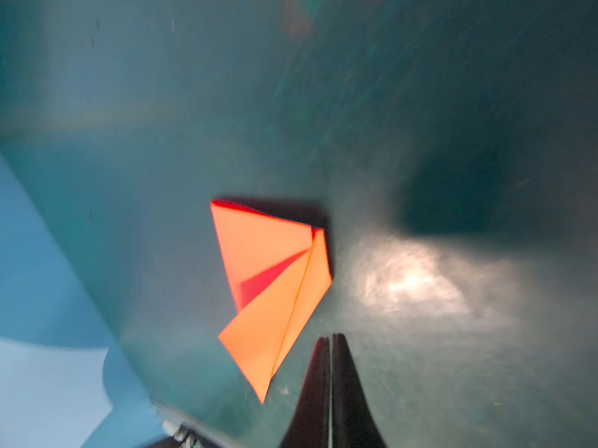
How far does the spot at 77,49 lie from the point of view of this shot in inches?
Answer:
8.5 in
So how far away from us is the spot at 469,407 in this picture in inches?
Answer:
4.6 in
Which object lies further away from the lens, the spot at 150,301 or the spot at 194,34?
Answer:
the spot at 150,301
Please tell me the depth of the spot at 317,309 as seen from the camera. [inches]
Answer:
6.2 in
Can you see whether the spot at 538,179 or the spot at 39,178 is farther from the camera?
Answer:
the spot at 39,178
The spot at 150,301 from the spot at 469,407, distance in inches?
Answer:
15.2 in
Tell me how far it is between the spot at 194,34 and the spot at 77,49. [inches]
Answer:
6.1 in
